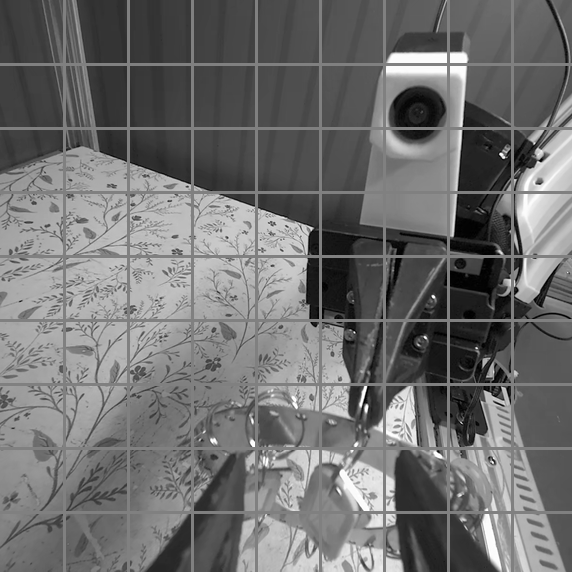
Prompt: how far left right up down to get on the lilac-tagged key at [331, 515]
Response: right by 0.2 inches, down by 1.1 inches

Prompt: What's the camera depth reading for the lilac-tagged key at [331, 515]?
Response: 4.3 inches

